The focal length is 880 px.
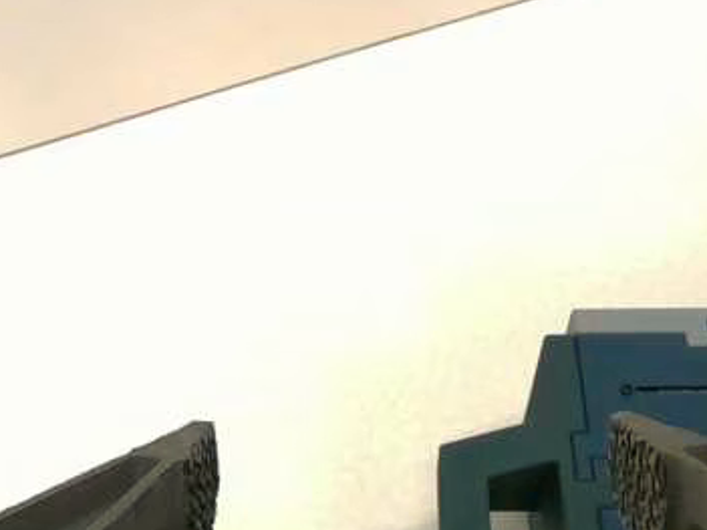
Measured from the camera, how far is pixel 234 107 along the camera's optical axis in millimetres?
490

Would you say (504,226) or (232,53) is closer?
(504,226)

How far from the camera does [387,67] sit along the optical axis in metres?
0.504

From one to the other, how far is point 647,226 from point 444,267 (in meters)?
0.104

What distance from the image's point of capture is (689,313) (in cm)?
29.9

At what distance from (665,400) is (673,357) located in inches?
0.66

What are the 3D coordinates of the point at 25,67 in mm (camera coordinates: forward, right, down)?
(438, -163, -98)

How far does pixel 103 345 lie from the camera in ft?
1.312

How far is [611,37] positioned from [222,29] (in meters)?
0.224

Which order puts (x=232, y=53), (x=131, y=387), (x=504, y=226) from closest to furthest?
(x=131, y=387)
(x=504, y=226)
(x=232, y=53)

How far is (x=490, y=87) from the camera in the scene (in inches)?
19.34

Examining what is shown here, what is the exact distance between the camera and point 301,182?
0.455m

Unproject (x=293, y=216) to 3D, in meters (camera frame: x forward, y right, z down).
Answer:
(0.441, -0.030, -0.024)

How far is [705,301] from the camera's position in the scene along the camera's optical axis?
0.403 meters

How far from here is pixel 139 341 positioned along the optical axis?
0.401 metres

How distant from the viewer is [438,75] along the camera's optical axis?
49.9 cm

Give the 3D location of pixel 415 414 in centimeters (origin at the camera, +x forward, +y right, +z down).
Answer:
(37.4, 2.7, 6.4)

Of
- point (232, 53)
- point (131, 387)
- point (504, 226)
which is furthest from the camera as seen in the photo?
point (232, 53)

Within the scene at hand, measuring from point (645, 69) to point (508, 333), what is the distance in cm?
19.7

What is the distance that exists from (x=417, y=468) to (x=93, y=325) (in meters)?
0.165

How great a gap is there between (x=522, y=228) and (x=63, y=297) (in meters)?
0.225

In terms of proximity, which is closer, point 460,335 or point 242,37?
point 460,335
